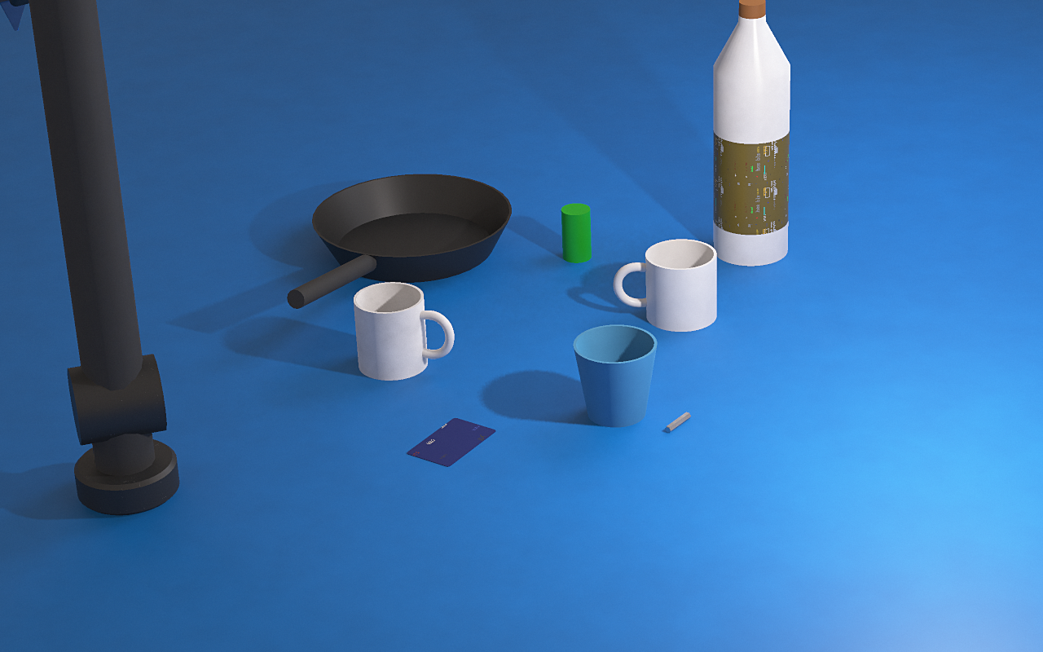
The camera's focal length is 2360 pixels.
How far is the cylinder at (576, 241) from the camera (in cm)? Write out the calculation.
Real size ≈ 7.1 cm
Edge pixels: (575, 203), (577, 262)
Apparent size = √((577 - 575)² + (262 - 203)²) = 59 px
Depth = focal length · real size / apparent size = 2360 · 7.1 / 59 = 284.0 cm
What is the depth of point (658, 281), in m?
2.62
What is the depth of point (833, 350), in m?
2.58
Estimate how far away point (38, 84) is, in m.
3.40
